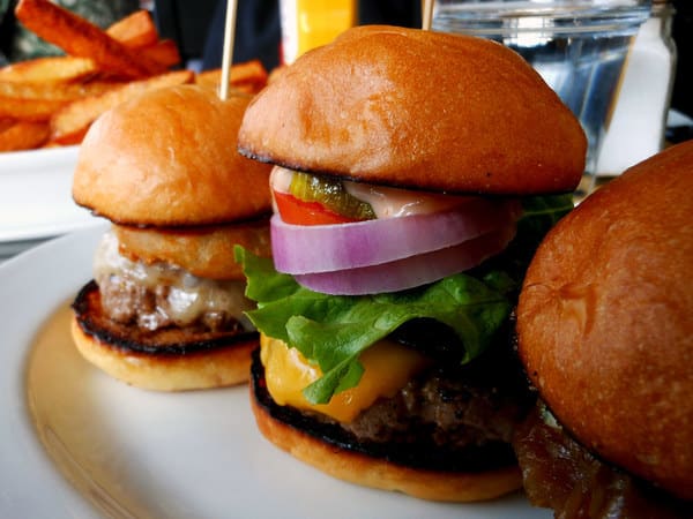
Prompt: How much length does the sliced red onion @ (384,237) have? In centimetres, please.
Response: 5.5

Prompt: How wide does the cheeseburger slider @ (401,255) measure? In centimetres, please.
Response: 6.4

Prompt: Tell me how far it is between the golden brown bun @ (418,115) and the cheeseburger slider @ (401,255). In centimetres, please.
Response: 3.1

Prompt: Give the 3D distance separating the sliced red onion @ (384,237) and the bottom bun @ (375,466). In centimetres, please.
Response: 5.5

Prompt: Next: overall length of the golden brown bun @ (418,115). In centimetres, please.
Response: 7.0

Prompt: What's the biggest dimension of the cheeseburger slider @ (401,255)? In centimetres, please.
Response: 10.3

